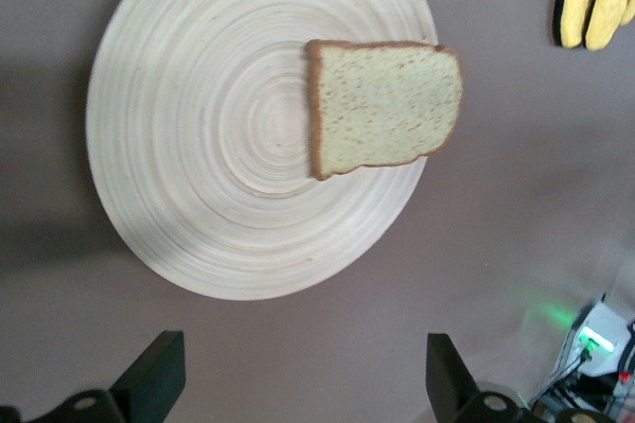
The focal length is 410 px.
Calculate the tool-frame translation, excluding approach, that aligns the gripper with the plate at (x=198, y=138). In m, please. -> The sideways and vertical offset from the gripper's axis to the plate at (x=198, y=138) is 0.087 meters to the left and 0.085 meters up.
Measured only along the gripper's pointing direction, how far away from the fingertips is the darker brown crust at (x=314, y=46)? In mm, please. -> 167 millimeters or so.
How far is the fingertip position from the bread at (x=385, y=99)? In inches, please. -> I estimate 9.4 inches.
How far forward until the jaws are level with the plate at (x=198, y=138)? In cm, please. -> 14.1 centimeters.
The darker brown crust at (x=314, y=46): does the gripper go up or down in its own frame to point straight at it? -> Shift up.
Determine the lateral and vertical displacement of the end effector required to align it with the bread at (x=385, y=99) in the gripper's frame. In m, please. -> It's 0.055 meters to the right and 0.120 meters up.
